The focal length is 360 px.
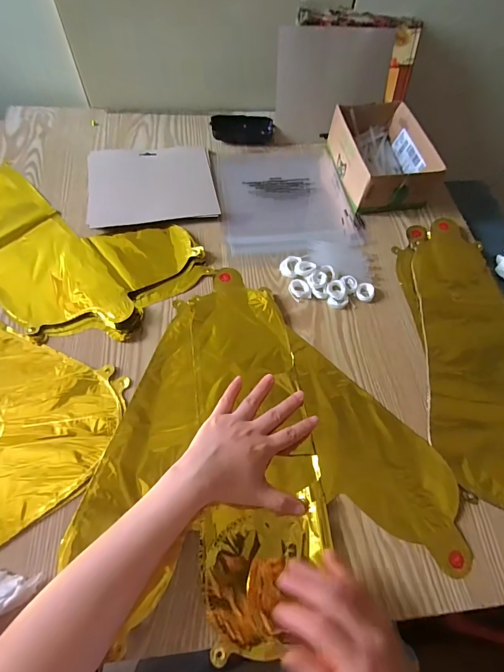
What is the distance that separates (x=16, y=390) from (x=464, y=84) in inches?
40.50

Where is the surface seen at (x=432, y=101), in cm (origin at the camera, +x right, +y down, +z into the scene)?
(41.7, -54.2, 83.5)

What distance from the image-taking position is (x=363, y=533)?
366 mm

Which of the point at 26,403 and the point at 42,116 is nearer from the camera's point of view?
the point at 26,403

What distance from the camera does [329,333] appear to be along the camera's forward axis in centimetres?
47.8

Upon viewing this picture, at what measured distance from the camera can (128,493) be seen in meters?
0.373

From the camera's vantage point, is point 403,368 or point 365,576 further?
point 403,368

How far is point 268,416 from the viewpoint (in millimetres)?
403

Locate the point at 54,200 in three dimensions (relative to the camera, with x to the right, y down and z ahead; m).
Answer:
(-0.311, -0.213, 0.570)

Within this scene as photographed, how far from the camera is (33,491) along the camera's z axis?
1.205 ft

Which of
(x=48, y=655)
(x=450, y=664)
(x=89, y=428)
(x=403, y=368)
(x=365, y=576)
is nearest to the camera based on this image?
(x=48, y=655)

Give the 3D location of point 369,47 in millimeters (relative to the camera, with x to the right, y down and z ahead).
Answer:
(196, -481, 605)

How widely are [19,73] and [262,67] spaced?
0.582 meters

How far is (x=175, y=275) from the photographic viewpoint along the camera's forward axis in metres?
0.514

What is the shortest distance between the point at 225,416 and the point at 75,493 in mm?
169

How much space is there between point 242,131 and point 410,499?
0.640 metres

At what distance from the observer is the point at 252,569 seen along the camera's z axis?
1.125ft

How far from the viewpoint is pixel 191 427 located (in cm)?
41.2

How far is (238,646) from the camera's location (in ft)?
1.032

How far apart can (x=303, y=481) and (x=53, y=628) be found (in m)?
0.241

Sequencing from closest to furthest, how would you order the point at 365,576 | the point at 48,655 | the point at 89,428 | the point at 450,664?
the point at 48,655
the point at 365,576
the point at 89,428
the point at 450,664

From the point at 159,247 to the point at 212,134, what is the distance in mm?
272

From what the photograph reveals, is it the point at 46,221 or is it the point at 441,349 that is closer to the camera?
the point at 441,349
